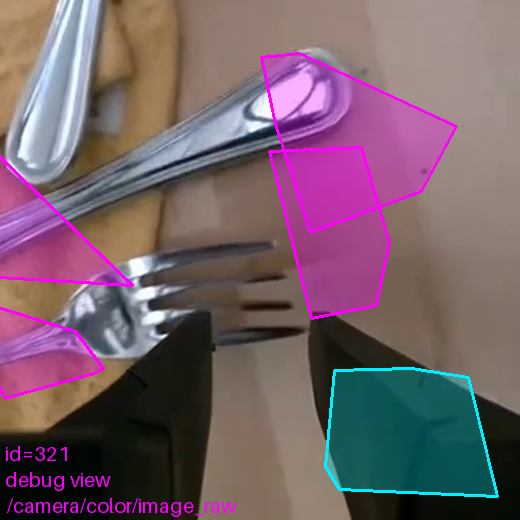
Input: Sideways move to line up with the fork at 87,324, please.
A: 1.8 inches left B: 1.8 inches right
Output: A
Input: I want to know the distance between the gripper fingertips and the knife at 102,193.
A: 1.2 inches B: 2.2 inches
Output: B
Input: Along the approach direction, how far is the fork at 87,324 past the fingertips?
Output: 0.8 inches.
